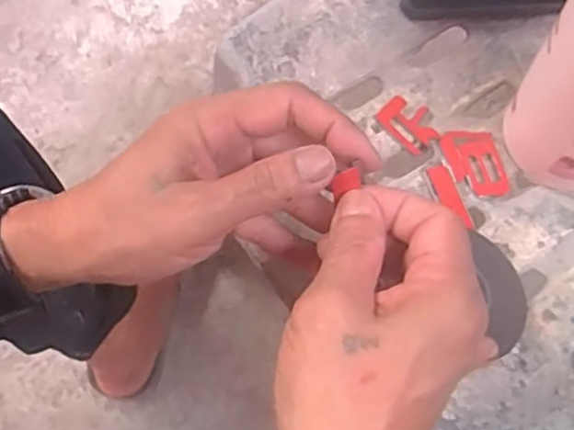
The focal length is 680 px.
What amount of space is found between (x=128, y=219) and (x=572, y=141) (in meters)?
0.24

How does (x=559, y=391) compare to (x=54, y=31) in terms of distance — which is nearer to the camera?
(x=559, y=391)

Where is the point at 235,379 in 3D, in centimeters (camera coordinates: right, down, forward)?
(-5.7, 18.4, 76.6)

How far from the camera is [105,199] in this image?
0.930 feet

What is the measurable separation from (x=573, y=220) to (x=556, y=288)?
0.05 m

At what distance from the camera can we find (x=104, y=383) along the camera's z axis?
2.324ft

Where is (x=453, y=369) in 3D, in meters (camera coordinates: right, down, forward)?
(0.059, 0.054, 0.241)

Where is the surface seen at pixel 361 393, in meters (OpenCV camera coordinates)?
(0.025, 0.060, 0.232)

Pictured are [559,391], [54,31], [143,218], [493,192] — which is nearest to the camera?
[143,218]

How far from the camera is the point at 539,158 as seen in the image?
0.41m

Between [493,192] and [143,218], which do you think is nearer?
[143,218]

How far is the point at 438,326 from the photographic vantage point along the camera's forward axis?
0.24m

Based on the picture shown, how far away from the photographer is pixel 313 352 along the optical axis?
0.796 feet

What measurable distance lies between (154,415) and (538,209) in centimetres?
49.2

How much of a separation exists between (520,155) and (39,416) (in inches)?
23.01

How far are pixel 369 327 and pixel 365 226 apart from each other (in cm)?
5.2

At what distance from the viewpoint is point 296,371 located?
0.24 meters

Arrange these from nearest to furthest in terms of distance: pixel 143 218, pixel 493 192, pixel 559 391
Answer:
pixel 143 218 → pixel 559 391 → pixel 493 192

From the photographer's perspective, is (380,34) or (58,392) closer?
(380,34)

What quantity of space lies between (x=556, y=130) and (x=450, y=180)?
7.1 cm

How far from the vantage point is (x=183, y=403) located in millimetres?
752

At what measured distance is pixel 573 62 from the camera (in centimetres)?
34.5

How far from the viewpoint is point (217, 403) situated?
757 millimetres
